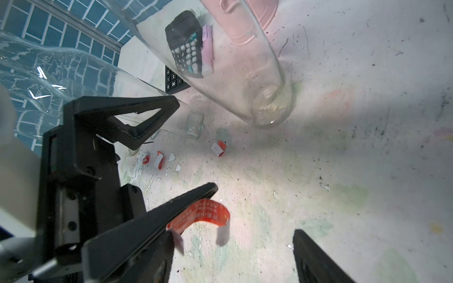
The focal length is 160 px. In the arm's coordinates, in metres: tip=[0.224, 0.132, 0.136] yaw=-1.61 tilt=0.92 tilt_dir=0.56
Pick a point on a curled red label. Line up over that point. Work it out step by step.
Curled red label: at (203, 214)
Where the gripper would land: (291, 214)
Error right in the picture: about -0.024 m
Error up in the picture: about 0.010 m
Picture right, in the arm's axes = (cos(yaw), sin(yaw)) = (cos(-1.61), sin(-1.61)) = (-0.039, -0.999)
Picture up, in the arm's axes = (-sin(yaw), cos(yaw)) = (0.999, -0.039)
Move = error right * picture right + error up * picture up = -0.024 * (-0.039, -0.999) + 0.010 * (0.999, -0.039) = (0.011, 0.024) m
Goal = tip + move = (0.224, 0.132) + (0.011, 0.024) = (0.235, 0.156) m
Length of the move = sqrt(0.011^2 + 0.024^2) = 0.026 m
Lined up before the move (within 0.02 m)? 0.026 >= 0.02, so no
